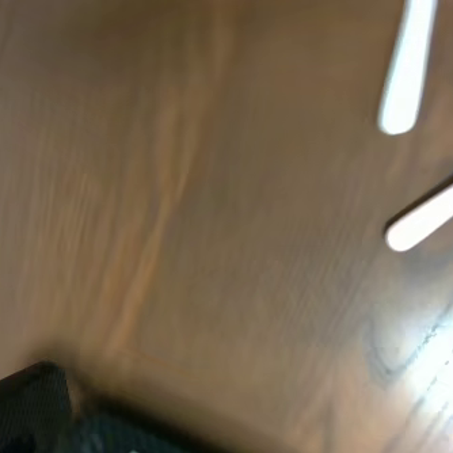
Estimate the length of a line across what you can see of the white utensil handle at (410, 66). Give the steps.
Actual size ≈ 2.4 cm
Edge pixels: (391, 63), (425, 69)
Apparent size = √((425 - 391)² + (69 - 63)²) = 35 px
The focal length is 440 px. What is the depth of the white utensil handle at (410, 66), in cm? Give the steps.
Distance = focal length × actual size / apparent size = 440 × 2.4 / 35 = 30.2 cm
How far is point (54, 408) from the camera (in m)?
0.092
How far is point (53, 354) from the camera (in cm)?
42.6
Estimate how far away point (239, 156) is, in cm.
35.2
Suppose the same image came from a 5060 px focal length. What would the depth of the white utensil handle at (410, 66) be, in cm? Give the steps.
Distance = focal length × actual size / apparent size = 5060 × 2.4 / 35 = 347.0 cm
